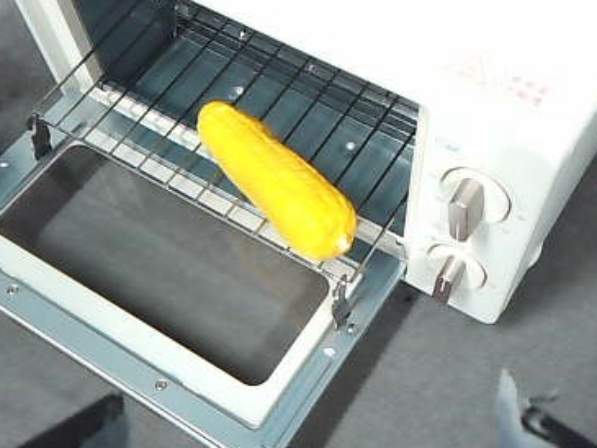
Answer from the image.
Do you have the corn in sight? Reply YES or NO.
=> YES
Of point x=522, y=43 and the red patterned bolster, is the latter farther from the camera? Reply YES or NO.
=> not in view
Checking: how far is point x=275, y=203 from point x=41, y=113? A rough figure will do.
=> ~27 cm
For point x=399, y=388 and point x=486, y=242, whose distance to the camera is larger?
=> point x=399, y=388
